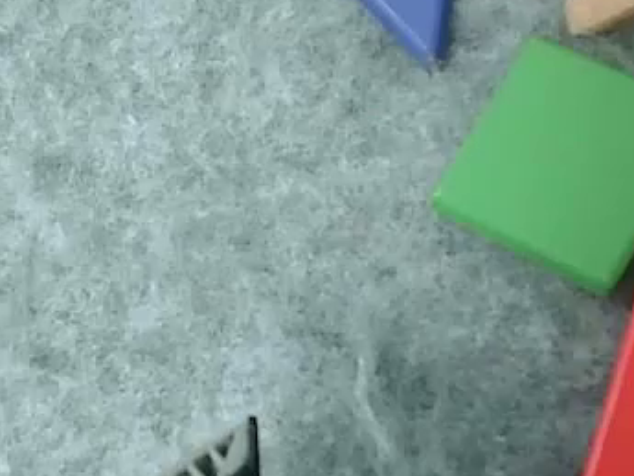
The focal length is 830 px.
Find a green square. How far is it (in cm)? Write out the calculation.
Pixel: (572, 160)
Edge pixels: (526, 254), (619, 72)
Span in pixels = √((619 - 526)² + (254 - 72)²) = 204 px
True span ≈ 3.5 cm
Depth = focal length · true span / span in pixels = 830 · 3.5 / 204 = 14.2 cm
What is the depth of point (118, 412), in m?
0.165
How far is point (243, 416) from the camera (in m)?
0.158
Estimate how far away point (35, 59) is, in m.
0.185
